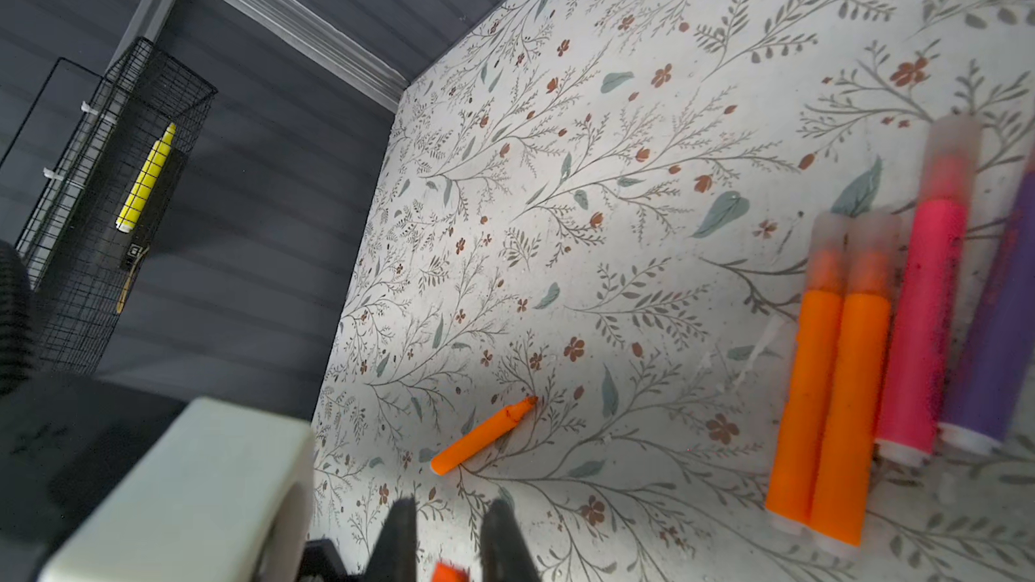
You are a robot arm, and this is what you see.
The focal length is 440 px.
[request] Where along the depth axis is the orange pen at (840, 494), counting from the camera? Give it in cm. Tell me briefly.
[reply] The distance between the lens and the orange pen at (840, 494) is 17.1 cm.
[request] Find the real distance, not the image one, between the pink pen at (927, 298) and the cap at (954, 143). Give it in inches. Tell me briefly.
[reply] The pink pen at (927, 298) and the cap at (954, 143) sit about 2.5 in from each other.
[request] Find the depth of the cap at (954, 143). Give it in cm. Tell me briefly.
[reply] The range from the camera to the cap at (954, 143) is 17.9 cm.
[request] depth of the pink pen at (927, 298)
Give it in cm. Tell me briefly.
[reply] The estimated depth of the pink pen at (927, 298) from the camera is 16.9 cm.
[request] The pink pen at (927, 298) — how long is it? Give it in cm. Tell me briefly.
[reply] Tip to tip, the pink pen at (927, 298) measures about 13.5 cm.
